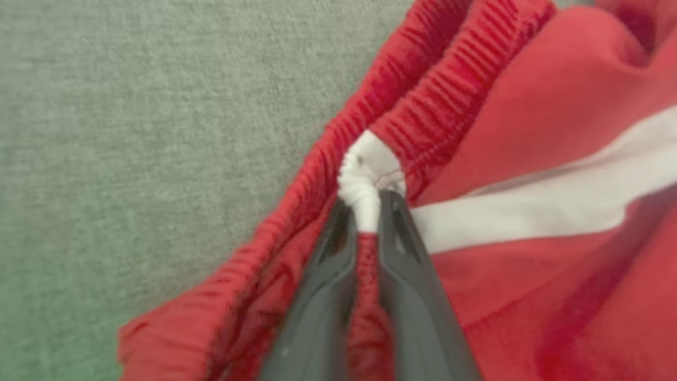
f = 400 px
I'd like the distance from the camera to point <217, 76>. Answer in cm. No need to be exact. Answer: About 11 cm
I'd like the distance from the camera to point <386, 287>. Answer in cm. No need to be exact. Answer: About 8 cm
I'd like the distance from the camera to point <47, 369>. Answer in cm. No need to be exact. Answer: About 8 cm
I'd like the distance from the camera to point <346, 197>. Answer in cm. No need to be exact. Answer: About 10 cm
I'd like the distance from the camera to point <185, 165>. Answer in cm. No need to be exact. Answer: About 10 cm
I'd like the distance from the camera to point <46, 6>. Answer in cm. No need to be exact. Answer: About 10 cm
